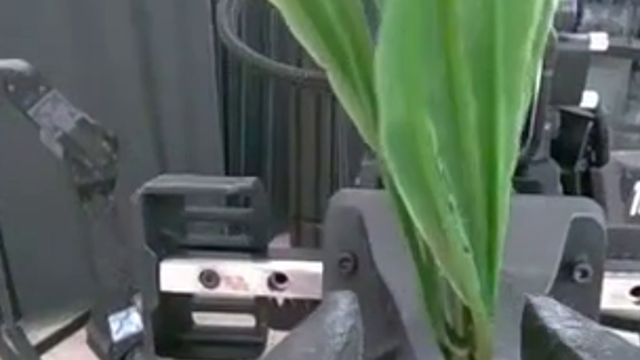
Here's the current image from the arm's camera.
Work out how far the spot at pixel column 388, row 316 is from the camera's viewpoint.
15.5 centimetres

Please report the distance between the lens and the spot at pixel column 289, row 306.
20.0 centimetres

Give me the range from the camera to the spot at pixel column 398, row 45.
9.2 centimetres

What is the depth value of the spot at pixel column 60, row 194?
244.6 centimetres

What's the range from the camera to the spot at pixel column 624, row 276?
17.8 centimetres

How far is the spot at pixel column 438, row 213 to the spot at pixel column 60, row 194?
251.4 centimetres

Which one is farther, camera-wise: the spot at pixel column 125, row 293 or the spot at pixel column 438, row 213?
the spot at pixel column 125, row 293

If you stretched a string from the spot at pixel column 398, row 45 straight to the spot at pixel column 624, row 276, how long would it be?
12.0 centimetres

